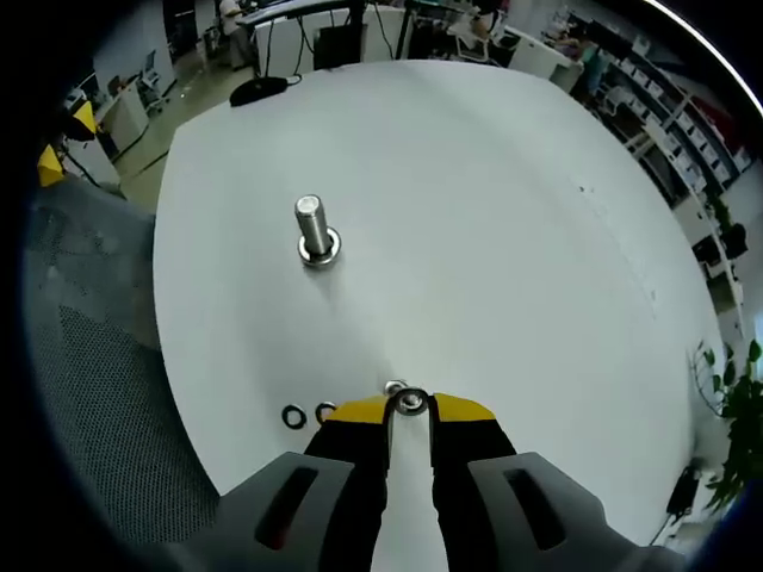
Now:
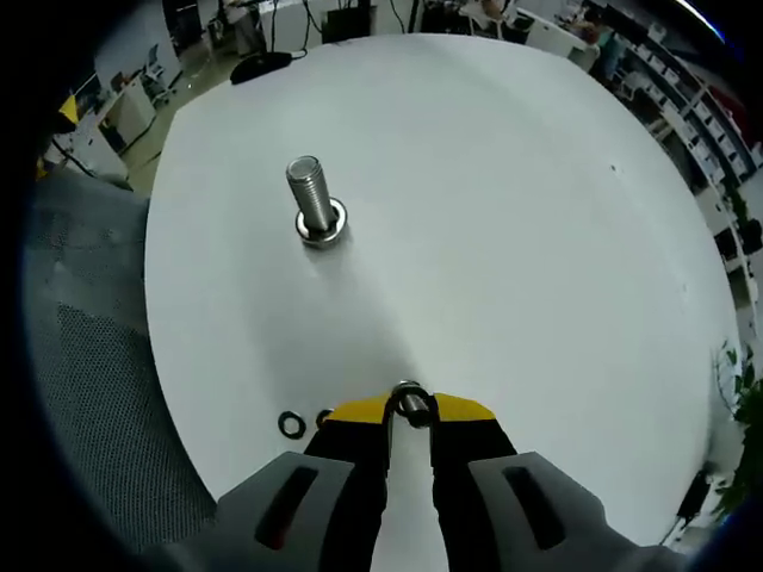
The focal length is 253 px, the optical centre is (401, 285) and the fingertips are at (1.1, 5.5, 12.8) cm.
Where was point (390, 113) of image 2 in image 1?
[378, 143]
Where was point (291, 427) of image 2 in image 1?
[294, 419]
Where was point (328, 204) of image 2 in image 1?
[326, 233]
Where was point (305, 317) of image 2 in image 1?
[305, 327]
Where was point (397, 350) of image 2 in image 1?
[384, 356]
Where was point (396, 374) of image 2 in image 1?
[385, 376]
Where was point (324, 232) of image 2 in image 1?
[321, 256]
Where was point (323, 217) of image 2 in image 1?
[322, 244]
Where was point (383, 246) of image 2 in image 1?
[371, 268]
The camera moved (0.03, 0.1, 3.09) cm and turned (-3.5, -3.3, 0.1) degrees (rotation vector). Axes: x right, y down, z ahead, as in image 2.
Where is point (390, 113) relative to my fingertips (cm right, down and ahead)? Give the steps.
Match in image 1: (378, 143)
Lens distortion: too large to triangulate
Estimated depth ≈ 22.3 cm
Right of the camera ≈ -1.2 cm
Down from the camera ≈ -18.2 cm
From the fingertips = (right, down, depth) − fingertips = (-1.2, -18.2, 22.3) − (1.1, 5.5, 12.8) = (-2.3, -23.7, 9.5) cm
Would the fingertips close on that exact spot? no
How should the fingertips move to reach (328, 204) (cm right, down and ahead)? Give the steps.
Match in image 1: (326, 233)
Lens distortion: too large to triangulate
Estimated depth ≈ 14.1 cm
Right of the camera ≈ -4.3 cm
Down from the camera ≈ -4.8 cm
From the fingertips = (right, down, depth) − fingertips = (-4.3, -4.8, 14.1) − (1.1, 5.5, 12.8) = (-5.4, -10.3, 1.3) cm
Would the fingertips close on that exact spot? no
